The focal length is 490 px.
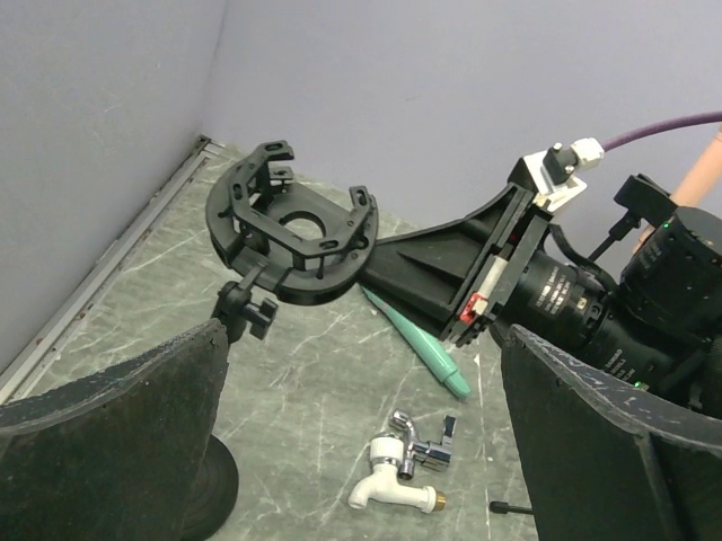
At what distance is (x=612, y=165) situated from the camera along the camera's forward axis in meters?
0.81

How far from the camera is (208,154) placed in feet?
2.79

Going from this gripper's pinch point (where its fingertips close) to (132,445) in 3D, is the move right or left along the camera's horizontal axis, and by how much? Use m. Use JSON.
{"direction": "left", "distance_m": 0.045}

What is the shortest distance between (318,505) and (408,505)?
0.10m

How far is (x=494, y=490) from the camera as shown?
1.934ft

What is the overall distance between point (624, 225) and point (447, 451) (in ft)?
1.27

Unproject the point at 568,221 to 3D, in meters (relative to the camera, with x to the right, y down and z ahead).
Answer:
(0.392, -0.092, 0.900)

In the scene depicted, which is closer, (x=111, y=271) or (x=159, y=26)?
(x=159, y=26)

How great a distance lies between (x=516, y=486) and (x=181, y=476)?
0.59m

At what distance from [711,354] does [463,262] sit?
148 mm

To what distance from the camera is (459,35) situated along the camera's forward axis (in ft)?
2.38

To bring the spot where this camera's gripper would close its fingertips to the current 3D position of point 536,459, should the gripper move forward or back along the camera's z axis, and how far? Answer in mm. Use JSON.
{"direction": "back", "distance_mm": 39}

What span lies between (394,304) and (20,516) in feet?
0.86

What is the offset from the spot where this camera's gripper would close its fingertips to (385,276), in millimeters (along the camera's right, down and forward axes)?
(14, -14, 157)

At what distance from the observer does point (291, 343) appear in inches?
24.81

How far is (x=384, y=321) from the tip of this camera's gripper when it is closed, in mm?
578

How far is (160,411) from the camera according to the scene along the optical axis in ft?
0.35

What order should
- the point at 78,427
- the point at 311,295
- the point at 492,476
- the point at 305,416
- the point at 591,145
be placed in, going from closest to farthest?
1. the point at 78,427
2. the point at 311,295
3. the point at 591,145
4. the point at 305,416
5. the point at 492,476

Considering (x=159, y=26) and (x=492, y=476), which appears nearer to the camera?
(x=159, y=26)

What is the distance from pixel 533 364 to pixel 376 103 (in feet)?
2.49

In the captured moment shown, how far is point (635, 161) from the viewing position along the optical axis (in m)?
0.80

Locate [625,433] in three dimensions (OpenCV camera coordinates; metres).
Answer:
(0.039, 0.024, 0.070)

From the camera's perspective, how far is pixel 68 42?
0.40 meters

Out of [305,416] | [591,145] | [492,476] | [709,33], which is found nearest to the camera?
[591,145]

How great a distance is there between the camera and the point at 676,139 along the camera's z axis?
768 millimetres

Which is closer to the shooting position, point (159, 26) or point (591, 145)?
point (591, 145)

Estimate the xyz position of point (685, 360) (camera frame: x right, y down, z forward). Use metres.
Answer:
(0.189, 0.052, 0.271)
